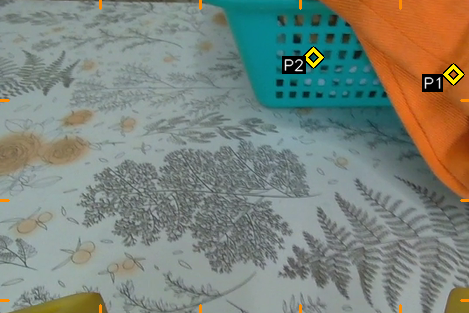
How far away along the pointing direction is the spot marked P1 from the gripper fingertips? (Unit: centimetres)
10.4 centimetres forward.
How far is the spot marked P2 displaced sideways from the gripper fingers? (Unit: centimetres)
About 2.9 centimetres right.
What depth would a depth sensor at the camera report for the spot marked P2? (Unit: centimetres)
Estimated at 23.8 centimetres.
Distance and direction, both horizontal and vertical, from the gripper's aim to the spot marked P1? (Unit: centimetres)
9.0 centimetres right and 4.7 centimetres up to line up with the spot marked P1.
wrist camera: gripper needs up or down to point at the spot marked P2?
Needs to go up.
